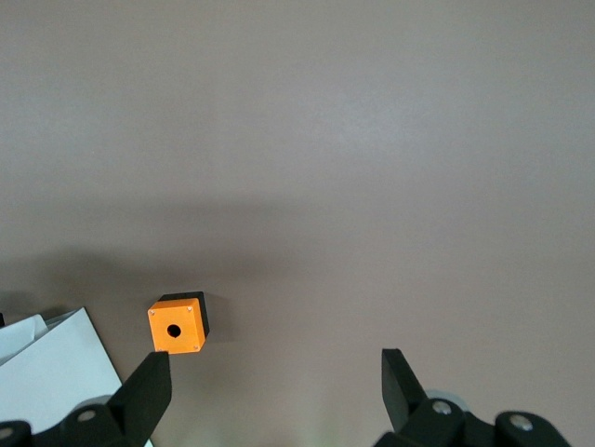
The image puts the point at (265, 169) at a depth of 57.3 cm.
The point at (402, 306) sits 61.5 cm from the camera.
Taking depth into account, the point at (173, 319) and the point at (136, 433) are 46.4 cm apart.
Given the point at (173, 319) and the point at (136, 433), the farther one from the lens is the point at (173, 319).
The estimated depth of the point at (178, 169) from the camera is 57.5 cm.
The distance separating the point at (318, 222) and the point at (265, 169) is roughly 12.1 cm.
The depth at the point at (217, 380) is 64.6 cm.
